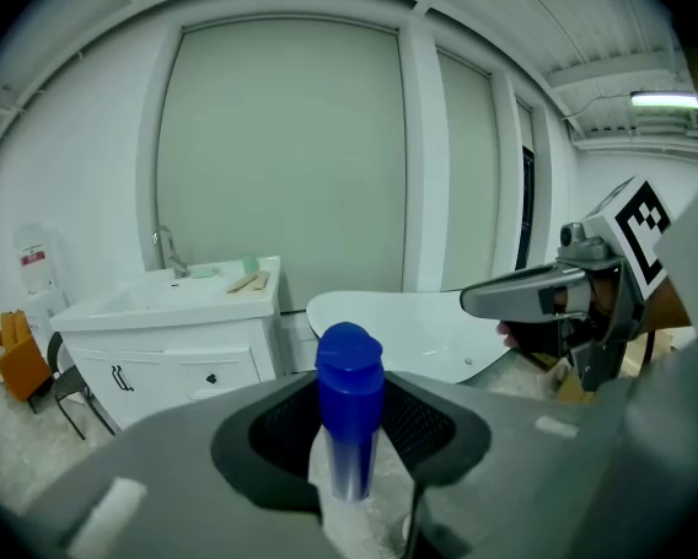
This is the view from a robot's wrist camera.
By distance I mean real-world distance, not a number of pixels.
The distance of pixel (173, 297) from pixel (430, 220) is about 134.7cm.
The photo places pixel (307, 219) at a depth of 100.3cm.
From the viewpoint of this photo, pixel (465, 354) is 109.3cm away.
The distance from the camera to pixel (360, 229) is 110.8cm.
